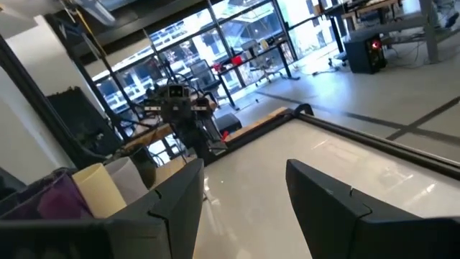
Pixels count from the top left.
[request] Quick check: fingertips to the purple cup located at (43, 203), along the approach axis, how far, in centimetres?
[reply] 8.2
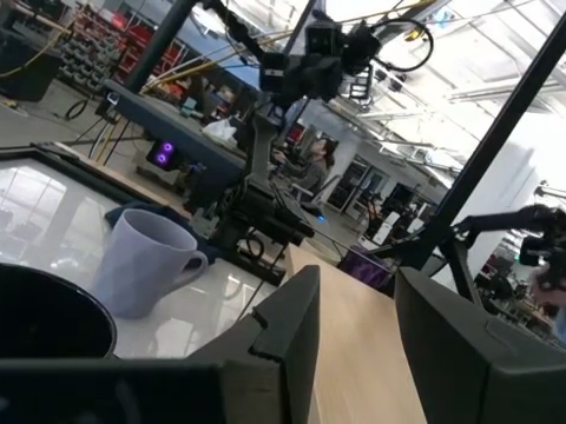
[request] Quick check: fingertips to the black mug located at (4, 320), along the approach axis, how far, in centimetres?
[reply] 12.9
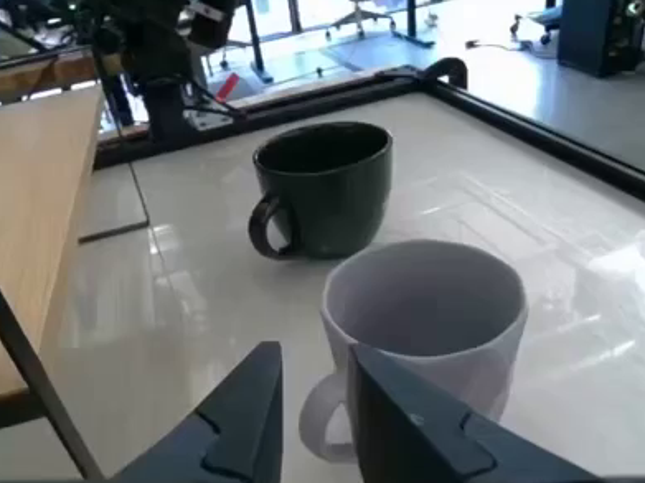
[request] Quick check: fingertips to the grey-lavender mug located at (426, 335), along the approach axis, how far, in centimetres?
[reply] 16.8
